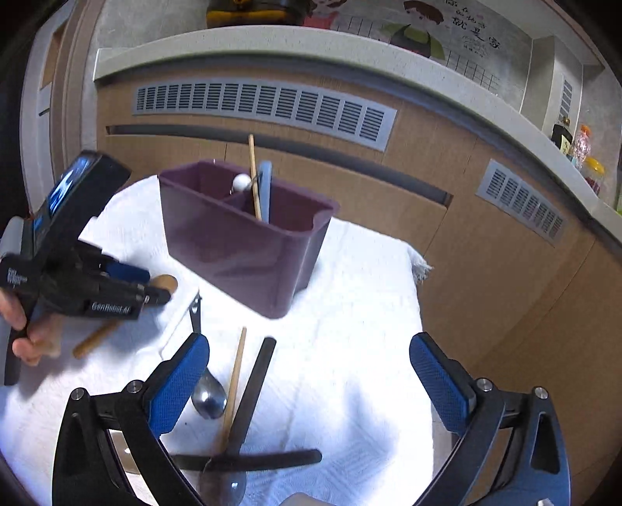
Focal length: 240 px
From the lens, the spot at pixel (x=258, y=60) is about 301 mm away.
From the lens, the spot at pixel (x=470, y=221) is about 385 mm away.
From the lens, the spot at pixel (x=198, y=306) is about 224 mm away.
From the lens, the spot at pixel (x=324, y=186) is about 421 mm away.
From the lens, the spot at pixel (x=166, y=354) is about 175 mm away.
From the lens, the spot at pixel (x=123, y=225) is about 287 mm away.
